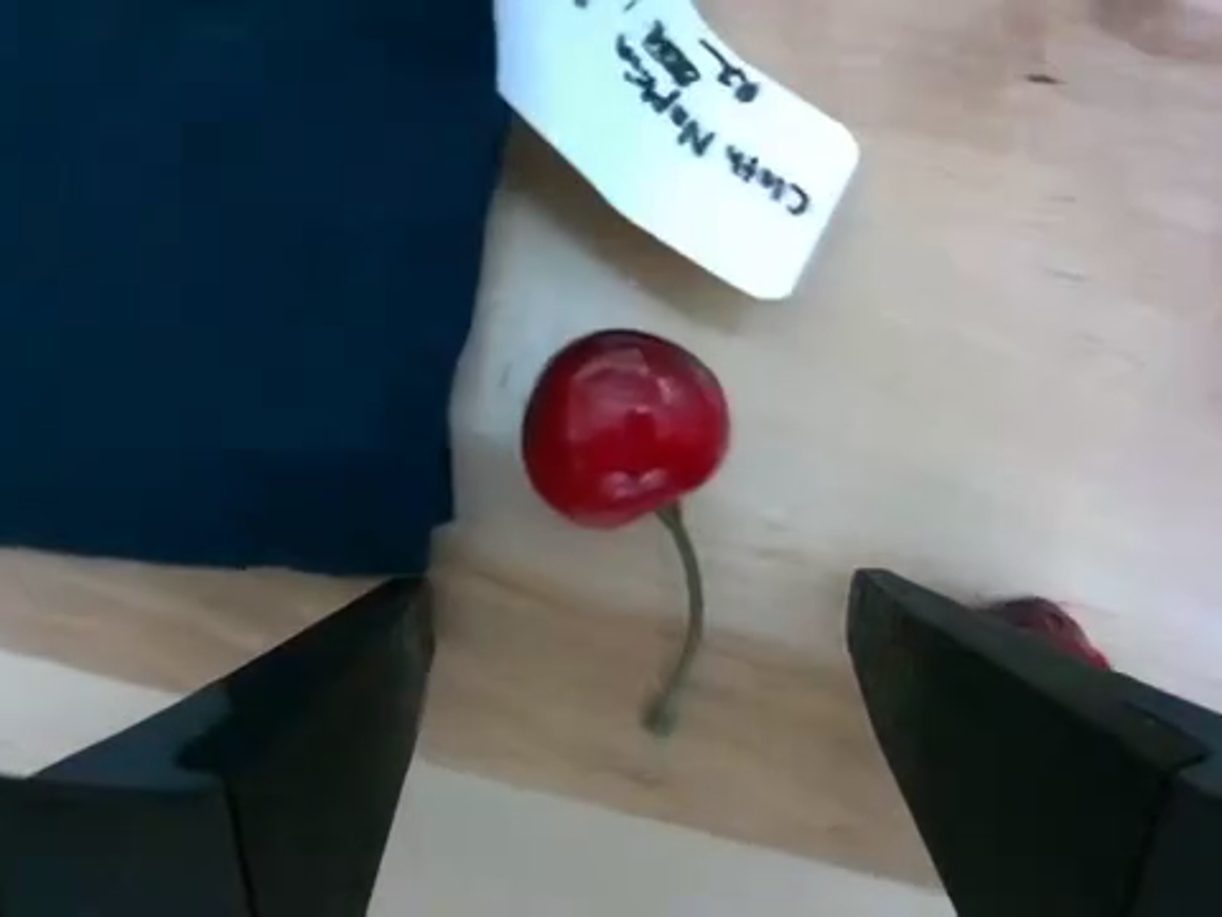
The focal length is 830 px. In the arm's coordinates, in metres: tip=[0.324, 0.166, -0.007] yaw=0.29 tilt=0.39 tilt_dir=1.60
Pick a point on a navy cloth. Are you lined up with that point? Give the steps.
Navy cloth: at (90, 255)
Spot straight below the gripper: (629, 609)
Gap right in the picture ≈ -0.063 m
Gap up in the picture ≈ 0.043 m
Picture right, in the arm's axes = (cos(yaw), sin(yaw)) = (cos(0.29), sin(0.29)) = (0.958, 0.286)
Picture up, in the arm's axes = (-sin(yaw), cos(yaw)) = (-0.286, 0.958)
Move = gap right · picture right + gap up · picture up = -0.063 · (0.958, 0.286) + 0.043 · (-0.286, 0.958) = (-0.073, 0.023) m
New position = tip + move = (0.324, 0.166) + (-0.073, 0.023) = (0.251, 0.189) m
Distance to move = √((-0.073)² + 0.023²) = 0.077 m
Lined up (within 0.02 m)? 0.077 ≥ 0.02, so no
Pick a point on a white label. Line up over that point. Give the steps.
White label: at (681, 133)
Spot straight below the gripper: (629, 609)
Gap right in the picture ≈ 0.005 m
Gap up in the picture ≈ 0.061 m
Picture right, in the arm's axes = (cos(yaw), sin(yaw)) = (cos(0.29), sin(0.29)) = (0.958, 0.286)
Picture up, in the arm's axes = (-sin(yaw), cos(yaw)) = (-0.286, 0.958)
Move = gap right · picture right + gap up · picture up = 0.005 · (0.958, 0.286) + 0.061 · (-0.286, 0.958) = (-0.013, 0.060) m
New position = tip + move = (0.324, 0.166) + (-0.013, 0.060) = (0.311, 0.226) m
Distance to move = √((-0.013)² + 0.060²) = 0.061 m
Lined up to begin with (within 0.02 m)? 0.061 ≥ 0.02, so no
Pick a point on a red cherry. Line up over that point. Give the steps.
Red cherry: at (622, 426)
Spot straight below the gripper: (629, 609)
Gap right in the picture ≈ -0.005 m
Gap up in the picture ≈ 0.023 m
Picture right, in the arm's axes = (cos(yaw), sin(yaw)) = (cos(0.29), sin(0.29)) = (0.958, 0.286)
Picture up, in the arm's axes = (-sin(yaw), cos(yaw)) = (-0.286, 0.958)
Move = gap right · picture right + gap up · picture up = -0.005 · (0.958, 0.286) + 0.023 · (-0.286, 0.958) = (-0.011, 0.021) m
New position = tip + move = (0.324, 0.166) + (-0.011, 0.021) = (0.313, 0.187) m
Distance to move = √((-0.011)² + 0.021²) = 0.024 m
Lined up to begin with (within 0.02 m)? 0.024 ≥ 0.02, so no
